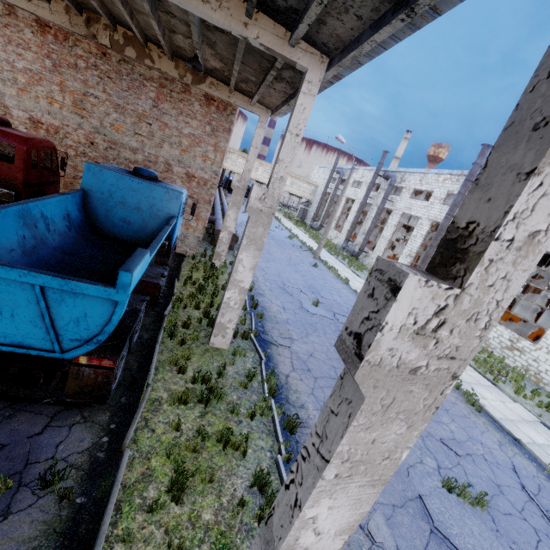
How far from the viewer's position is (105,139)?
12273 millimetres

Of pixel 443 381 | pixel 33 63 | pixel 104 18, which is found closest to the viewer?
pixel 443 381

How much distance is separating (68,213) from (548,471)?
15.9 m

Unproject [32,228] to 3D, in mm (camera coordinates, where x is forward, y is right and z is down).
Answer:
(5934, -5238, -1011)

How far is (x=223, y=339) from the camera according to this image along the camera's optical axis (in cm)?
834

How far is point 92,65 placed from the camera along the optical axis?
11250 millimetres

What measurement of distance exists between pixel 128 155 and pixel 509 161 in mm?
14633

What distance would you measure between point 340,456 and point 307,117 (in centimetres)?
680

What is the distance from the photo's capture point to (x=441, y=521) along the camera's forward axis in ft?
18.3

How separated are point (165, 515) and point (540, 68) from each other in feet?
20.5

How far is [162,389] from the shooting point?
247 inches

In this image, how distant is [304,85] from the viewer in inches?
246

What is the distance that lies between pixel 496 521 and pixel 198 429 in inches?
272

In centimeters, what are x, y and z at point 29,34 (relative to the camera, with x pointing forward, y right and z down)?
(1055, -942, -922)

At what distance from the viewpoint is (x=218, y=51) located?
8.73 meters

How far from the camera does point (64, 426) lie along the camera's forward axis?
4832 millimetres

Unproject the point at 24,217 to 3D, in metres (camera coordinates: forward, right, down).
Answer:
(5.68, -5.17, -1.18)

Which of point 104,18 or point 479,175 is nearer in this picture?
point 479,175

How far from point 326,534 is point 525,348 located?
20236 mm

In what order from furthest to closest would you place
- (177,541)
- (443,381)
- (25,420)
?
(25,420) > (177,541) > (443,381)

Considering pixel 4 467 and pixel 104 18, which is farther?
pixel 104 18

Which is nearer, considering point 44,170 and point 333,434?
point 333,434

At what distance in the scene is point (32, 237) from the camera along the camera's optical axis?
5902 millimetres
